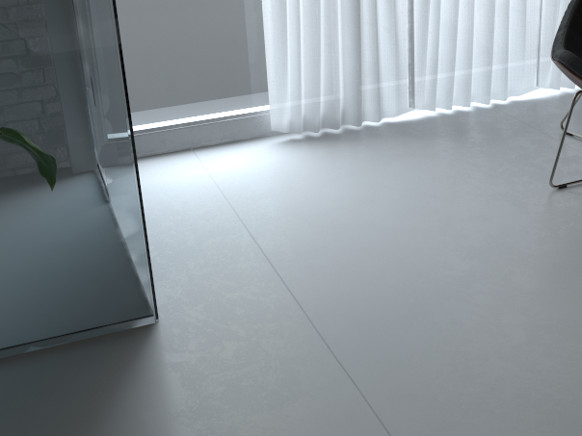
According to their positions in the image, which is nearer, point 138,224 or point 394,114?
point 138,224

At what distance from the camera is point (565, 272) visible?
7.57ft

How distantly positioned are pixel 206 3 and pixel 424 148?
99cm

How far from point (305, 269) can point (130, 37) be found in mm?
1276

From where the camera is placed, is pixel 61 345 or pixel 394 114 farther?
pixel 394 114

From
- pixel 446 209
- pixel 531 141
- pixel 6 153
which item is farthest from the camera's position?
pixel 531 141

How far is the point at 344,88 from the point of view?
3.41 m

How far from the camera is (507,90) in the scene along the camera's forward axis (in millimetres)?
3619

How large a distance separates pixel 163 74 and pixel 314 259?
46.1 inches

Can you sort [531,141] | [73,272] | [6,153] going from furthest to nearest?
[531,141], [73,272], [6,153]

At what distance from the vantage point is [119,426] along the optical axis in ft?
6.06

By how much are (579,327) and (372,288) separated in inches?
21.3

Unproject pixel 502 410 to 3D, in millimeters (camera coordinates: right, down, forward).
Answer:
(447, 406, 1809)

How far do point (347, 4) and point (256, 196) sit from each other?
901 millimetres

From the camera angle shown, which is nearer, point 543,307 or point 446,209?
point 543,307

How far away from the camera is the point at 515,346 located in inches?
79.3

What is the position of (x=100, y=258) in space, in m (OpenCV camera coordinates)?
(-0.46, 0.10, 2.09)

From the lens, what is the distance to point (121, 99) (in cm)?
196

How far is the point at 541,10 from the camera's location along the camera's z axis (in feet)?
11.6

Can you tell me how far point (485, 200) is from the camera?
2.75 m

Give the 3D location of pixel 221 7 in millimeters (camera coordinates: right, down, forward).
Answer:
(-266, -805, 3216)

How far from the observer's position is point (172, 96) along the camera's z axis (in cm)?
329

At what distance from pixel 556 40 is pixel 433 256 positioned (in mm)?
961
